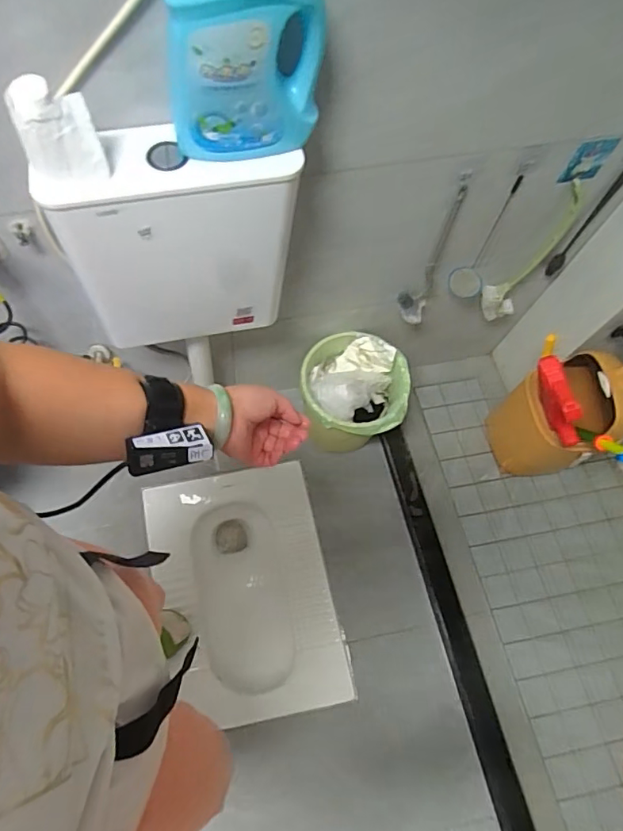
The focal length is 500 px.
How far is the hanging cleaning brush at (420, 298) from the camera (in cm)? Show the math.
Edges: (461, 176), (407, 325)
Real span across the line of sight: about 31.8 cm
Span in pixels = sqrt((461 - 407)^2 + (325 - 176)^2) = 158 px
Depth = focal length * real span / span in pixels = 500 * 31.8 / 158 = 100.6 cm
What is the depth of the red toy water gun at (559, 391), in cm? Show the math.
Edges: (543, 343), (580, 442)
Real span across the line of sight: about 19.2 cm
Span in pixels = sqrt((580 - 543)^2 + (442 - 343)^2) = 106 px
Depth = focal length * real span / span in pixels = 500 * 19.2 / 106 = 90.6 cm
